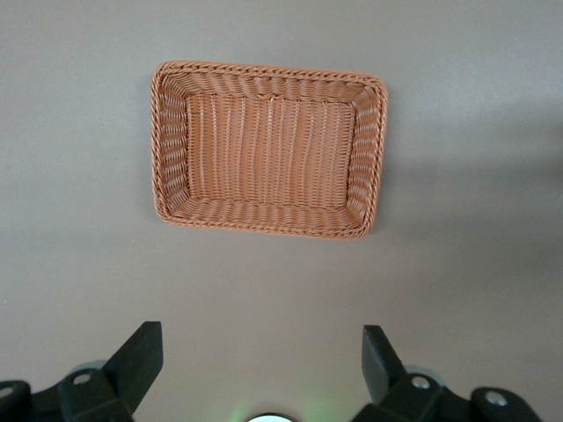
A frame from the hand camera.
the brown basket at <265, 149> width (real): 241mm
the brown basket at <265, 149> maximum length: 345mm
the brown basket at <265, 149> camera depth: 566mm
